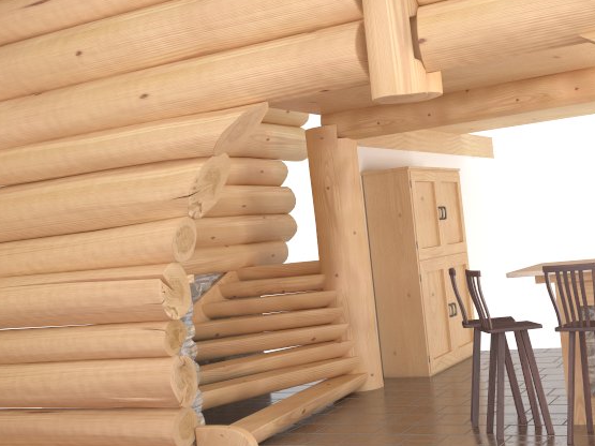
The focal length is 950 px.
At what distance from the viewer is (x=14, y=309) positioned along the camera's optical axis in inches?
317

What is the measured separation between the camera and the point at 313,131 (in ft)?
34.2

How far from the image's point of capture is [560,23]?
5985 mm

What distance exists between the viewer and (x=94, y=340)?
778cm

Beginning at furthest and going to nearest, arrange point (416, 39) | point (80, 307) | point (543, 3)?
point (80, 307) > point (416, 39) > point (543, 3)

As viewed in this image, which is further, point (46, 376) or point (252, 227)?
point (252, 227)

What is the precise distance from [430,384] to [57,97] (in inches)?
198

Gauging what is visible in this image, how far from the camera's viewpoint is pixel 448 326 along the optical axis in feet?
37.9

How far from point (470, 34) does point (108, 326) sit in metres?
3.74

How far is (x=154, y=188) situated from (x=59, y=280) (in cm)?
122

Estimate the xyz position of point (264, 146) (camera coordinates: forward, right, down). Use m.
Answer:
(11.54, -0.40, -0.93)

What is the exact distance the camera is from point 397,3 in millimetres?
6404

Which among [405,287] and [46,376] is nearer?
[46,376]

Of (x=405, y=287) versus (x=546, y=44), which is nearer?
(x=546, y=44)

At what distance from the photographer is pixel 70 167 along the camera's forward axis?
793cm

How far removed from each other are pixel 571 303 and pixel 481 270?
8006 millimetres

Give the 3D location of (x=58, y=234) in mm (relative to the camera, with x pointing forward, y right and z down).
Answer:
(8193, -2077, 98)

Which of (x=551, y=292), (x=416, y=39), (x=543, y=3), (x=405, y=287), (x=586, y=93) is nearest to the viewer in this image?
(x=543, y=3)

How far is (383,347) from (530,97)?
11.2ft

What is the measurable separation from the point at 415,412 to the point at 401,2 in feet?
13.2

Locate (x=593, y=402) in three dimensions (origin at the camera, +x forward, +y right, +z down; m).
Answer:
(7.57, 2.34, 1.42)

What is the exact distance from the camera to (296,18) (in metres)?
6.87

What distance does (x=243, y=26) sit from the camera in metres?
7.06
